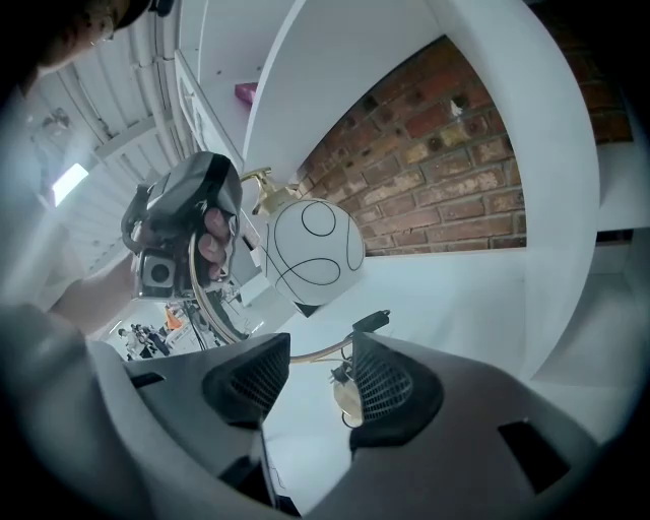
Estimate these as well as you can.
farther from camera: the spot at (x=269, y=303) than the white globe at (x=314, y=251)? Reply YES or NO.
YES
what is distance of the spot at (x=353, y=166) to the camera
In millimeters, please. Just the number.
451
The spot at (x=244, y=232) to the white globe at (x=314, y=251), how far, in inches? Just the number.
97.8
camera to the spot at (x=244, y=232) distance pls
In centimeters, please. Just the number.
225.2
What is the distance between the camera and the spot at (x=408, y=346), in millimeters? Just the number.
69
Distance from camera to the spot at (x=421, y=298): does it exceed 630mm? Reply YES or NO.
NO
